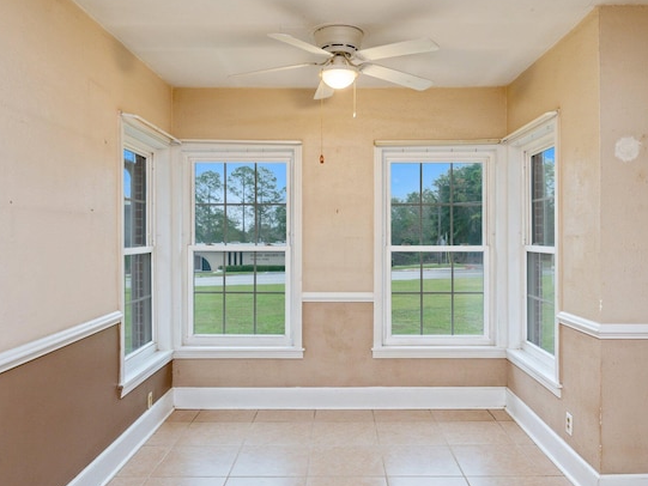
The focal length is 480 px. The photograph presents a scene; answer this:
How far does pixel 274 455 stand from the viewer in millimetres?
3086

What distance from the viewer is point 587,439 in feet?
8.58

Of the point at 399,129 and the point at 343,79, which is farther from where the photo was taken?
the point at 399,129

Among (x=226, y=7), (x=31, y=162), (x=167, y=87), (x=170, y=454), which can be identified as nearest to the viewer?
(x=31, y=162)

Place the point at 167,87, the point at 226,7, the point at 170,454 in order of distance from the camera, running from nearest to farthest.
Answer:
the point at 226,7 < the point at 170,454 < the point at 167,87

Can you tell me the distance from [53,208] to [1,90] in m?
0.56

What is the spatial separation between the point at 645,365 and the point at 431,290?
1.71m

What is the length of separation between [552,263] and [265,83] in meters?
2.50

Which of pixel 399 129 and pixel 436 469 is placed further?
pixel 399 129

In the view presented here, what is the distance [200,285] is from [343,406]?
1.53 meters

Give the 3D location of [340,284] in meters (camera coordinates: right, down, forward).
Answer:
(0.14, 0.33, 3.87)

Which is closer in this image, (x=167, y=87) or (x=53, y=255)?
(x=53, y=255)

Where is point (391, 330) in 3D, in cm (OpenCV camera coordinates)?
(56, 73, 397)

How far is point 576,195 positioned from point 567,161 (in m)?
0.24

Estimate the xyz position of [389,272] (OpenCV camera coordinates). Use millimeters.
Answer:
(547, 242, 3950)

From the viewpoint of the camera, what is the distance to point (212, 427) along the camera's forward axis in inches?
139

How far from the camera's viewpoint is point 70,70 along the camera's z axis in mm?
2416

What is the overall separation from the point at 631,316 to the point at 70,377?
2903 millimetres

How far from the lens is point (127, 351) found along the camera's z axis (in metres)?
3.40

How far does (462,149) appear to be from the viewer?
3.87m

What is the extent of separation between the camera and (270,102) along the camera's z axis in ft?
12.6

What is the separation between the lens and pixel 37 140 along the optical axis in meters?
2.15

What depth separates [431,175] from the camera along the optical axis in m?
3.96
